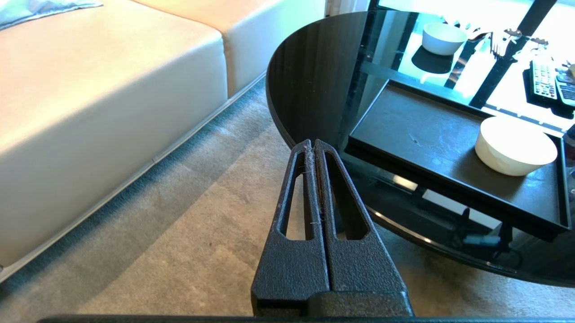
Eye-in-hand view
[INFO] 3D distance between point 364,163 and point 440,89: 13.8 in
[INFO] range to point 523,186: 19.3 in
[INFO] straight-line distance point 29,174 to point 440,204: 30.0 in
[INFO] point 145,72 camera distance: 28.6 in
[INFO] point 440,89 distance from viewpoint: 27.6 in
